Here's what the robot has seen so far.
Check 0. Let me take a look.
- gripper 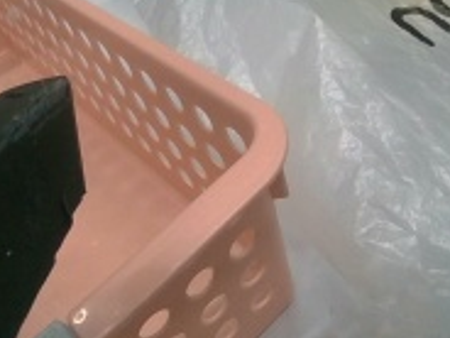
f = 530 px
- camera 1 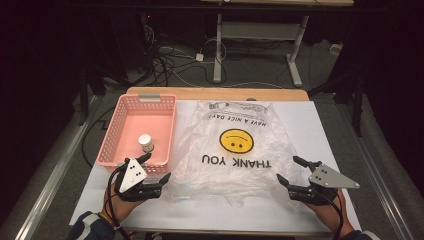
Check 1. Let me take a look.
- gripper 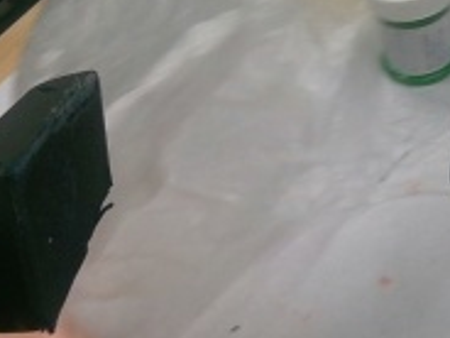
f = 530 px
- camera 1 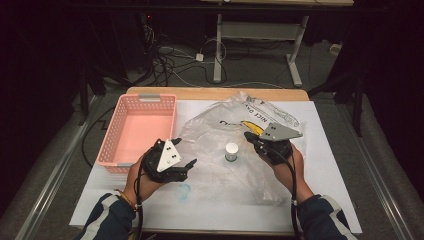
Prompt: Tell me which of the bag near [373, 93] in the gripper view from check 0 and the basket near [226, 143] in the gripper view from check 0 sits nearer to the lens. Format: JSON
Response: {"estimate": "basket"}

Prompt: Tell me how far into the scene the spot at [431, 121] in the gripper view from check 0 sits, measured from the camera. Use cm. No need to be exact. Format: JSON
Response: {"estimate_cm": 22}

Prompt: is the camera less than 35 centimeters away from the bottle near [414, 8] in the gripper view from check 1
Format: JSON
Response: {"estimate": true}

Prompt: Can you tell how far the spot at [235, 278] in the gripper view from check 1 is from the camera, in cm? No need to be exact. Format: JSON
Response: {"estimate_cm": 23}

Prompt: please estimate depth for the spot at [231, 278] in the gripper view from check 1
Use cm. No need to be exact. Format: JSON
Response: {"estimate_cm": 23}

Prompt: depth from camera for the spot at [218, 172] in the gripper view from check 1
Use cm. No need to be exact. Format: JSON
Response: {"estimate_cm": 27}

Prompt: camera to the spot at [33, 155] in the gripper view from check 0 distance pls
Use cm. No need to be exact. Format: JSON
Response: {"estimate_cm": 9}

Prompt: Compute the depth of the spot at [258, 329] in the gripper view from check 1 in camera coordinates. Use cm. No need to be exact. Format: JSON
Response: {"estimate_cm": 21}

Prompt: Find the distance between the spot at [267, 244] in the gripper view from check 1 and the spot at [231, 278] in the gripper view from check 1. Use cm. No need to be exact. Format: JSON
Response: {"estimate_cm": 2}

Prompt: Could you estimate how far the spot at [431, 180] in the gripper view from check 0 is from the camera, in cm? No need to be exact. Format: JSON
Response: {"estimate_cm": 20}

